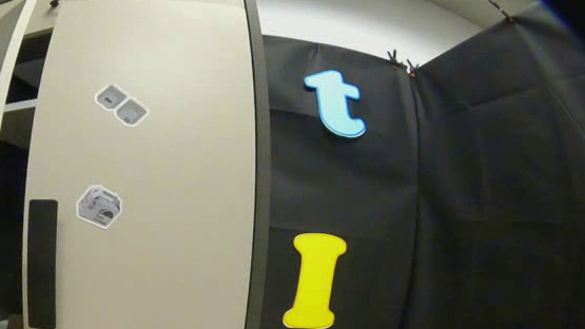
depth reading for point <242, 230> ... 0.363 m
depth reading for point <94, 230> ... 0.289 m
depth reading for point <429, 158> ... 1.093 m
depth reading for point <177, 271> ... 0.318 m
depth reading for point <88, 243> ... 0.283 m
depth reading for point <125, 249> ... 0.299 m
